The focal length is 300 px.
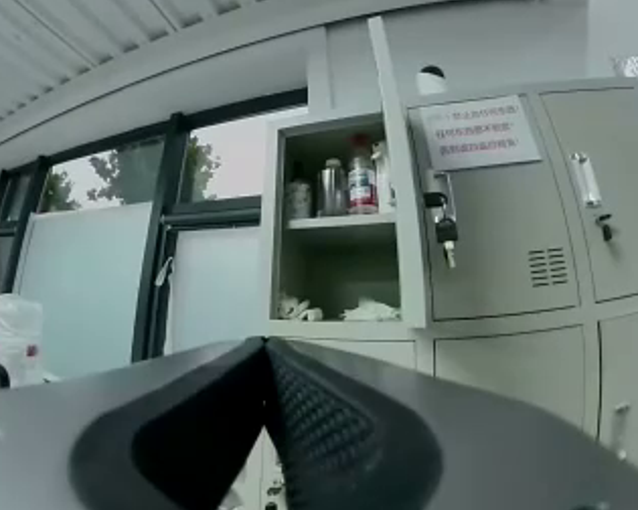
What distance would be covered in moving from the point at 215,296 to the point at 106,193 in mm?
1231

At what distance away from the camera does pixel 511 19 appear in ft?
3.385

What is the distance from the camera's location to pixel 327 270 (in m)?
0.997

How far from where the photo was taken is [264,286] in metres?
0.604

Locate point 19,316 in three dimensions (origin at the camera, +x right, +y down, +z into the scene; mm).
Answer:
(-1370, 369, 1056)

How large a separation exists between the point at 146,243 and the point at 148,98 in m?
0.940

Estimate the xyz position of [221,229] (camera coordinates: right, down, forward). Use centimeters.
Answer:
(-49.3, -12.0, 151.2)

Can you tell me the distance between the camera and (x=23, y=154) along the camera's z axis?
81.48 inches

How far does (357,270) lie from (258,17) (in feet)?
4.316

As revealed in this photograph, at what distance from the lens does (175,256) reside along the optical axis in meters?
1.557

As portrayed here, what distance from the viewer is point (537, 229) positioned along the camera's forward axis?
505 millimetres

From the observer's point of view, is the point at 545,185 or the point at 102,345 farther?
the point at 102,345

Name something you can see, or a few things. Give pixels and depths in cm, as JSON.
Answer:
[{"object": "open locker", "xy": [347, 229], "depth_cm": 69.2}]

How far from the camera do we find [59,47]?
4.130 feet

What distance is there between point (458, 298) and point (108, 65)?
230.4cm

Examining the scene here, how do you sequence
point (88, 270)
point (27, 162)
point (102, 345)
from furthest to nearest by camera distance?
point (27, 162) > point (88, 270) > point (102, 345)

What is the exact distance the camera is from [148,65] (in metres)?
1.379

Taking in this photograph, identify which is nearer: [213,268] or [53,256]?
[213,268]
